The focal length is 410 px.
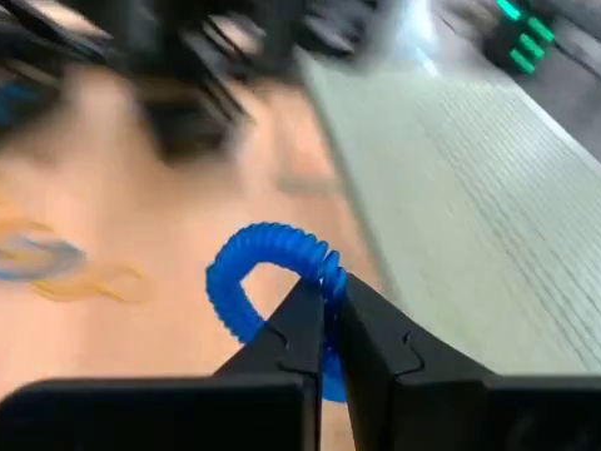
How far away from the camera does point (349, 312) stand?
0.274 feet

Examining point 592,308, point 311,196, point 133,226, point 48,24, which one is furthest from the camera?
point 48,24

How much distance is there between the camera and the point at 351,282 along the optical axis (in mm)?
98

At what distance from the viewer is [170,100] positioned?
50.1cm

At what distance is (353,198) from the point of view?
0.24 metres

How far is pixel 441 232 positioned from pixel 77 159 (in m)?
0.37

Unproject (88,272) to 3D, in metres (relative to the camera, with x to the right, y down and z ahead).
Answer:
(-0.176, 0.039, 0.333)

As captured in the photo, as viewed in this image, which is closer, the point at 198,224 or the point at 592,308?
the point at 592,308

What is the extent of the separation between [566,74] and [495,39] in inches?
23.17

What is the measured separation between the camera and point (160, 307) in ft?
1.07

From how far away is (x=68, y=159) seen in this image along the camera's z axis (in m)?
0.41

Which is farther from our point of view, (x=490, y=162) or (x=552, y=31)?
(x=552, y=31)

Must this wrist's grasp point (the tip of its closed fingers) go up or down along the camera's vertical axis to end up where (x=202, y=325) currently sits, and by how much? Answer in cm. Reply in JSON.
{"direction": "down", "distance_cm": 6.2}

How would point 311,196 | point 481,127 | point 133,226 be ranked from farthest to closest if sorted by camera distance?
point 311,196
point 133,226
point 481,127

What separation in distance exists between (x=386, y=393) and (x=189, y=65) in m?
0.55

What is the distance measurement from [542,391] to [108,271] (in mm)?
355

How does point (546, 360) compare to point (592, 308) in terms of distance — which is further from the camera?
point (592, 308)

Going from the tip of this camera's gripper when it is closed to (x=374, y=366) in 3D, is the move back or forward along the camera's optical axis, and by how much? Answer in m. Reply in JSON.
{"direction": "back", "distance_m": 0.041}

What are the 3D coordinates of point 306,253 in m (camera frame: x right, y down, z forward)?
(0.001, 0.007, 0.100)

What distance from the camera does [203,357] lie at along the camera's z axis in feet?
1.01

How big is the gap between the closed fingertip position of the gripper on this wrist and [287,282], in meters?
0.27

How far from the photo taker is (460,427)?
0.04 metres

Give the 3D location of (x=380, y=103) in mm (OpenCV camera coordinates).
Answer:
(62, -96, 320)

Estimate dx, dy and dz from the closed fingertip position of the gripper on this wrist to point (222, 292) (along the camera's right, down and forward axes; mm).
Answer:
(-30, 0, 2)

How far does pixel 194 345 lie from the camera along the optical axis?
0.31 m

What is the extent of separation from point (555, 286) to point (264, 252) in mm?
187

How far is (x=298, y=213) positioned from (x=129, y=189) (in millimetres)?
174
